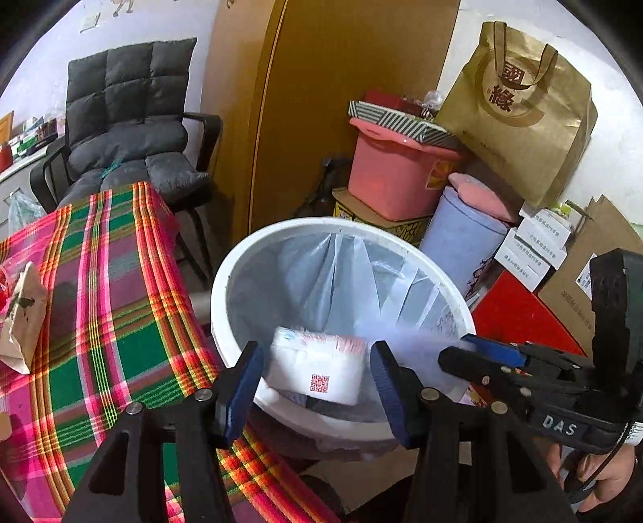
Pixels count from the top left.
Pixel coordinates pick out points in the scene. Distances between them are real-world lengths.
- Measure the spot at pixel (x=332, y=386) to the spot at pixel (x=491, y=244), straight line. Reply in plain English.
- Roughly 51.1 cm in a straight line.
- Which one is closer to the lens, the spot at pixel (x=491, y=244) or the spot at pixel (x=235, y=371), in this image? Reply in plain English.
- Looks like the spot at pixel (x=235, y=371).
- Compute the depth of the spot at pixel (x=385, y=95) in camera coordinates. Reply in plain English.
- 43.1 cm from the camera.
